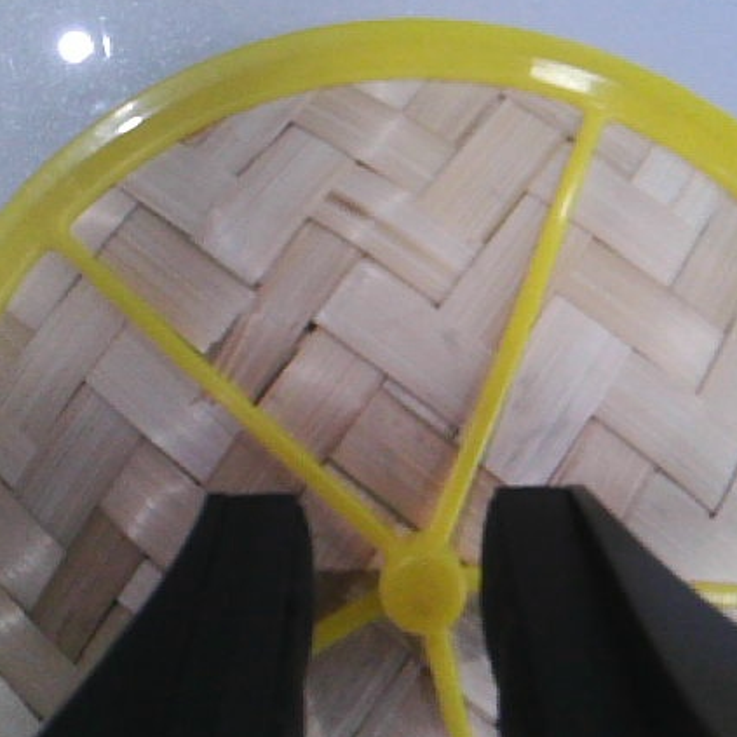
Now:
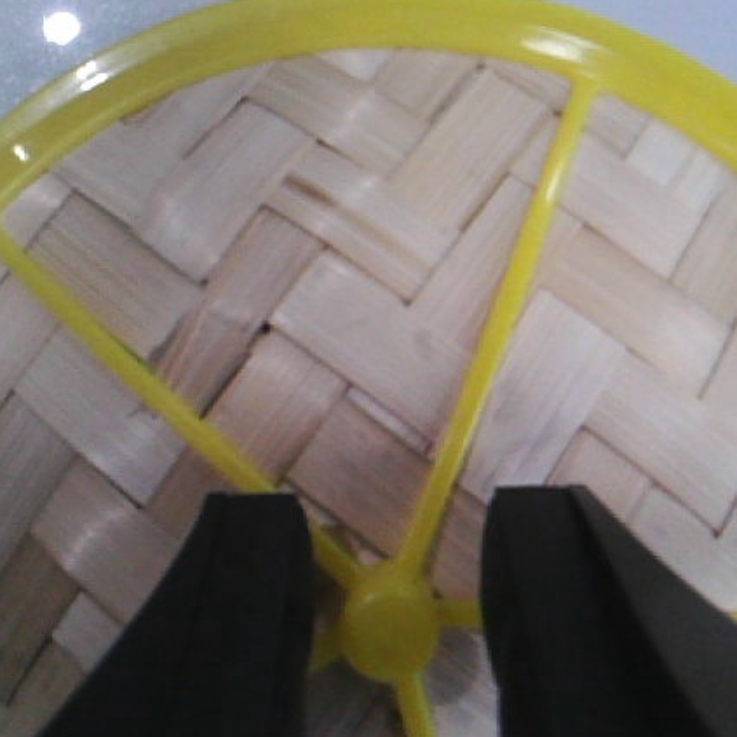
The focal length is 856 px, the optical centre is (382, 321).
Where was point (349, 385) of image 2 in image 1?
[385, 378]
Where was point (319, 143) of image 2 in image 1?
[357, 163]
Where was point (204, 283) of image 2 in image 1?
[257, 286]
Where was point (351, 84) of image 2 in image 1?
[385, 111]
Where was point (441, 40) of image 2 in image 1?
[467, 74]
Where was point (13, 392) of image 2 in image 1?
[84, 382]
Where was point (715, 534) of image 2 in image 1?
[711, 514]
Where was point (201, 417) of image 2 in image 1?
[254, 404]
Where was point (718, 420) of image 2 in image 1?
[714, 413]
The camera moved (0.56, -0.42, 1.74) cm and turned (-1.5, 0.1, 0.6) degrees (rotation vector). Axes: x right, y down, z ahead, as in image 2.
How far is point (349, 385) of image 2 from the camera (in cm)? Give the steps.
Same point in image 1: (385, 378)
Lens distortion: small
Without the rotation = (385, 378) rotated by (1.5, -0.1, -0.6) degrees = (384, 355)
Shift in x = 384 − 349 = 35 px
Pixels from centre = 384 − 382 = 2 px
Depth = (focal length × move right − pixels from centre × move ahead) / shift = (856 × 0.56 − 2 × 1.74) / 35 = (479.36 − 3.48) / 35 = 475.88 / 35 = 13.6 cm
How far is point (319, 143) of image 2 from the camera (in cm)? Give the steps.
Same point in image 1: (357, 163)
Lens distortion: small
Without the rotation = (357, 163) rotated by (1.5, -0.1, -0.6) degrees = (354, 140)
Shift in x = 354 − 319 = 35 px
Pixels from centre = 354 − 382 = -28 px
Depth = (focal length × move right − pixels from centre × move ahead) / shift = (856 × 0.56 − (-28) × 1.74) / 35 = (479.36 − (-48.72)) / 35 = 528.08 / 35 = 15.1 cm
